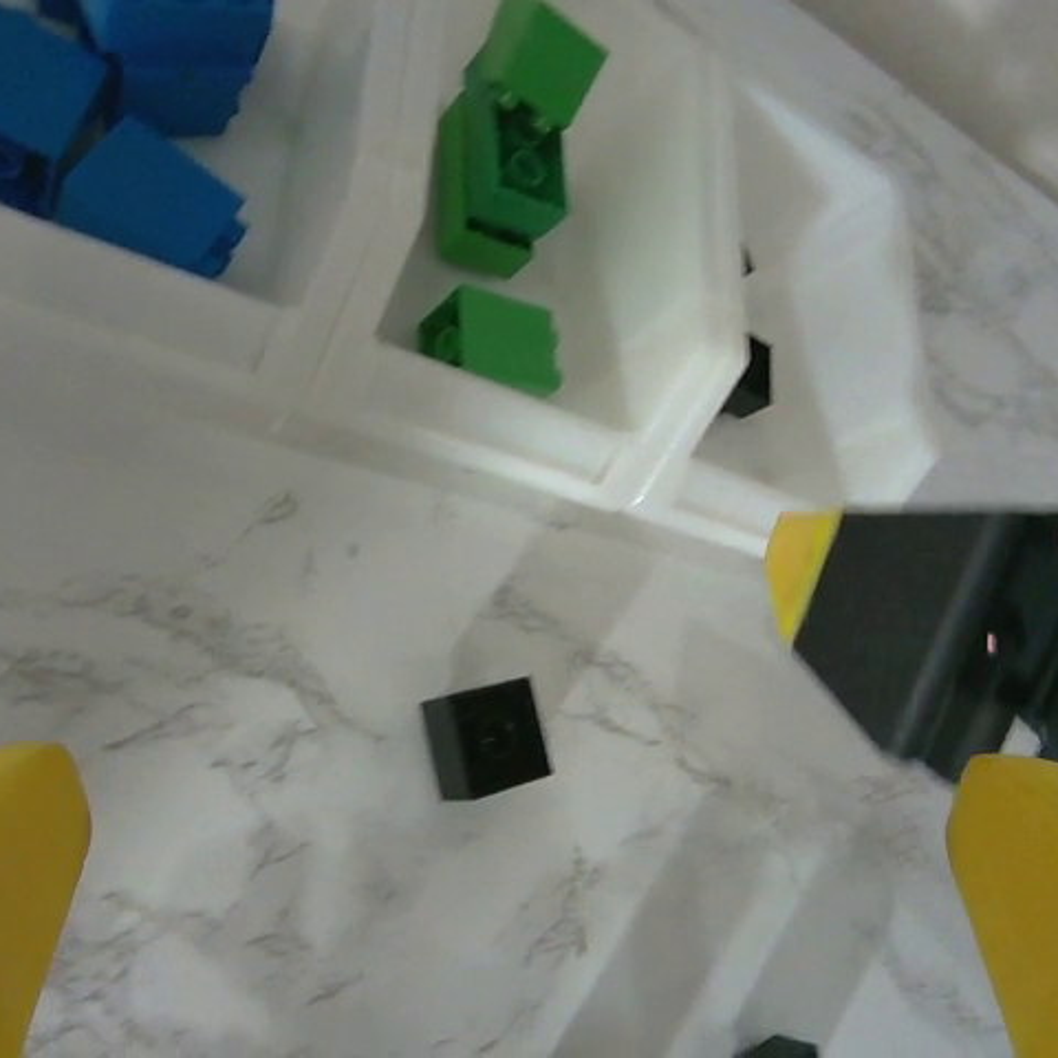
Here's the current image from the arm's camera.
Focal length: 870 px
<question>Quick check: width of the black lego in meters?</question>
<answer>0.04</answer>
